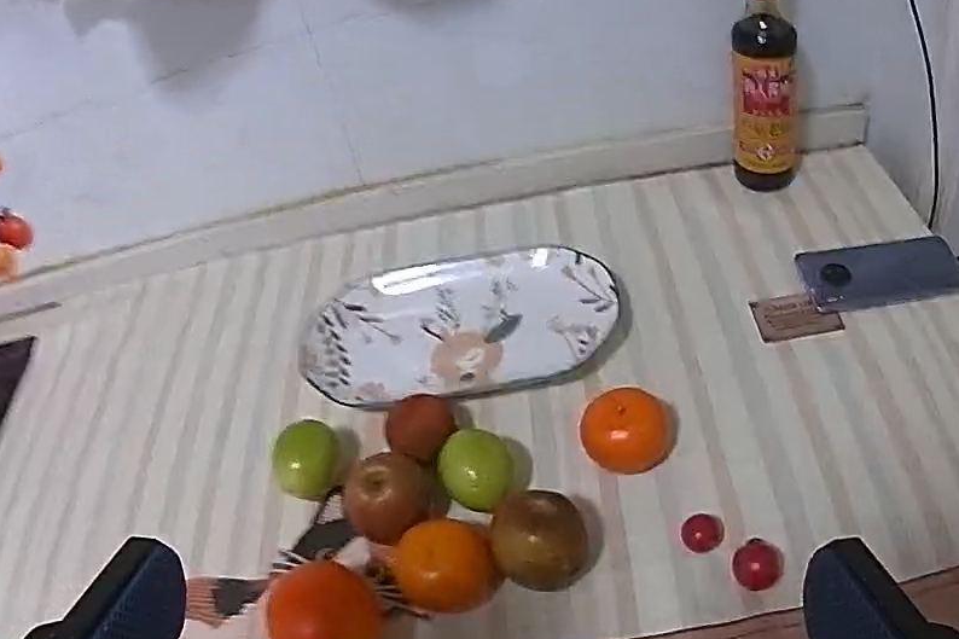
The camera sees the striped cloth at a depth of 497 millimetres.
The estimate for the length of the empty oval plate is 279 millimetres.
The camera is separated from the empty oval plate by 650 millimetres.
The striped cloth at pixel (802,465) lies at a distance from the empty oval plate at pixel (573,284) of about 255 millimetres.
